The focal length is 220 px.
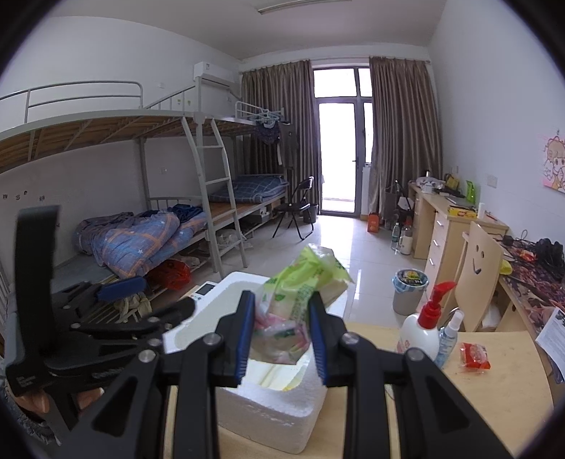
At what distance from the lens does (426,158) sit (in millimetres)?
2701

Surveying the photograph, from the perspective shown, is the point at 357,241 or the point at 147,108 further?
the point at 357,241

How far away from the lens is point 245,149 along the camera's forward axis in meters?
3.836

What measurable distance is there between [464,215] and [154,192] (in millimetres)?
3060

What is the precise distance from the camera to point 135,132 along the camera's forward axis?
66.20 inches

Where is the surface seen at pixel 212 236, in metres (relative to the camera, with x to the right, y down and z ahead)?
(-0.572, 0.056, 1.740)

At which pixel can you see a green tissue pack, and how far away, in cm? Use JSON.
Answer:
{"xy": [298, 298], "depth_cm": 10.5}

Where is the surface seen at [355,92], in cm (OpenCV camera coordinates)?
(118.8, -224.8, 296.4)

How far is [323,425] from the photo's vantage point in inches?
8.31

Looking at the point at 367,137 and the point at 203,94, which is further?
the point at 367,137

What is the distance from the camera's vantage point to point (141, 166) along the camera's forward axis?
2088 mm

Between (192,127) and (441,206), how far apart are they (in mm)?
2265

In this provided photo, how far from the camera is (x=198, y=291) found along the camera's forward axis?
51.2 centimetres

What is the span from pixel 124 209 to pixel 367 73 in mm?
3964

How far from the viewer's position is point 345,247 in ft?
8.287

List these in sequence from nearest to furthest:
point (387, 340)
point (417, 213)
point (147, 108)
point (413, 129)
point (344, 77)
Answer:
point (387, 340)
point (147, 108)
point (417, 213)
point (413, 129)
point (344, 77)

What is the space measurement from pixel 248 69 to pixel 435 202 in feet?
12.395

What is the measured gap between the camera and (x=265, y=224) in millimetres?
3397
